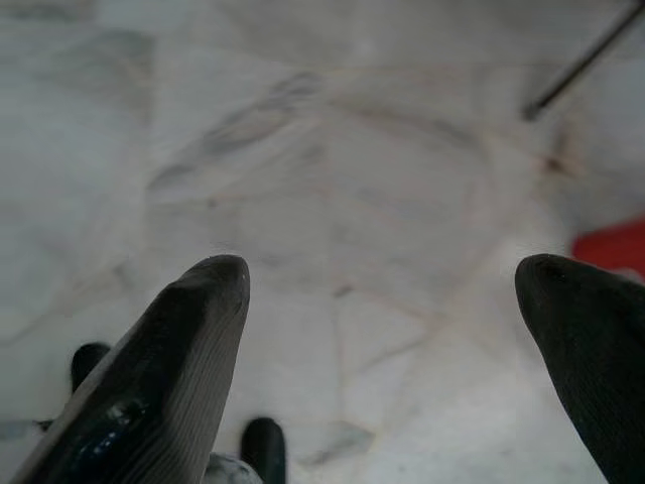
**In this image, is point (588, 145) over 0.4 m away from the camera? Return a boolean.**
True

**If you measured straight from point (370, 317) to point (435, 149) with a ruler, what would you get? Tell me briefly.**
Best guess: 0.368 m.

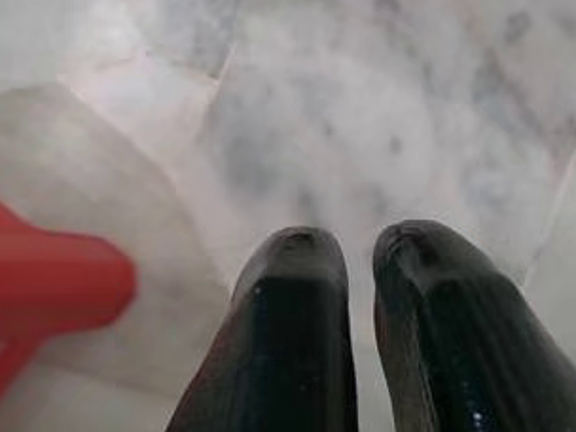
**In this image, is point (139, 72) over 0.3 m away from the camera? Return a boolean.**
True

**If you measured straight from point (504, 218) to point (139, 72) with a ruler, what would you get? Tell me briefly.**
Best guess: 0.367 m.

